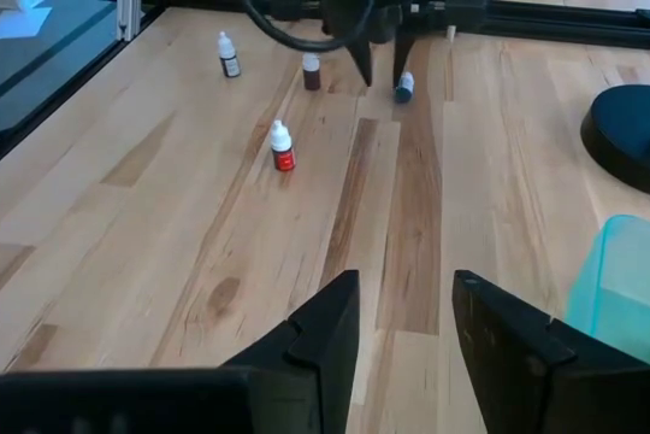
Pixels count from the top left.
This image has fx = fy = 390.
Q: The bottle at <231, 70>, left or right of the fingertips, and how much?
A: Left 17.4 centimetres.
Q: How far away along the pointing direction is the bottle at <231, 70> from the gripper fingertips?
A: Around 38.0 centimetres.
Q: From the gripper's perspective, how far above or below its aim is the bottle at <231, 70>?
A: Up 5.7 centimetres.
